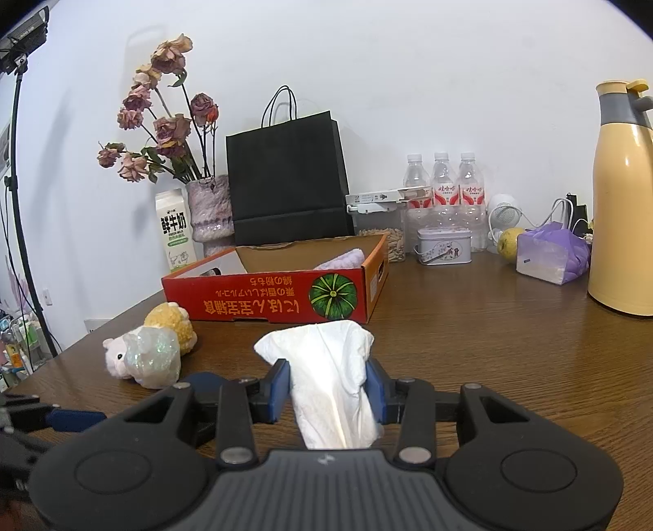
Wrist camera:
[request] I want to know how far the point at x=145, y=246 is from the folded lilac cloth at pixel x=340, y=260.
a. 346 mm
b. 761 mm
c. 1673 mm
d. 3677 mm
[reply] b.
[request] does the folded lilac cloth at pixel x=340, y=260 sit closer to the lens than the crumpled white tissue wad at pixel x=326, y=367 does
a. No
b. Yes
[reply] a.
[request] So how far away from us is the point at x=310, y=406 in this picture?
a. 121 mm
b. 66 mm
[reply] a.
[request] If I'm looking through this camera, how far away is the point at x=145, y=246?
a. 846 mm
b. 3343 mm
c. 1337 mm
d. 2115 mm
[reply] a.
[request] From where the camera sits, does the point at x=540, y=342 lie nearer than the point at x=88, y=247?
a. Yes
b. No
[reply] a.
